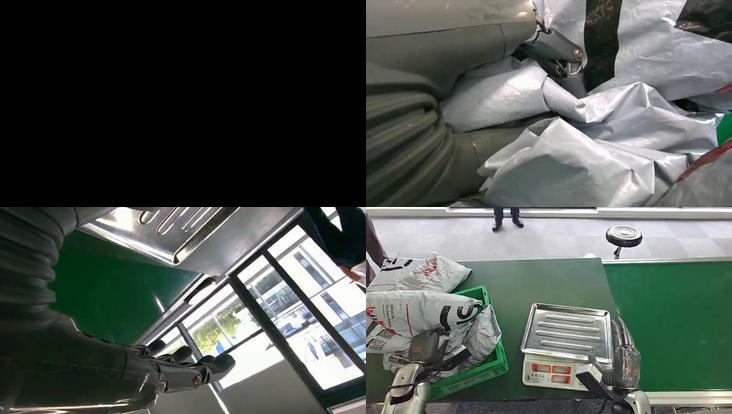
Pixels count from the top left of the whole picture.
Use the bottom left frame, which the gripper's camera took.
1. Is the distance from the camera to the scale tray @ column 194, row 233 smaller than the distance from the camera to the spot at column 341, row 381? Return a boolean.
True
2. Determine whether the spot at column 253, row 321 is positioned at a distance of less than 7 meters from the camera. Return a boolean.
True
3. Can you tell how far the spot at column 329, row 307 is from the camera, in metres? Just the number.
2.85
4. Please estimate how far the spot at column 231, row 277 lies from the scale tray @ column 194, row 233. I need it in metres. Just the number.
3.55
5. please estimate depth for the spot at column 268, row 262
I need it in metres. Just the number.
3.36
6. The spot at column 268, row 262 from the spot at column 353, row 342, distance, in metres? Just the number.
1.76
7. Need the closer of the spot at column 353, row 342 and the spot at column 231, row 277 to the camera.
spot at column 353, row 342
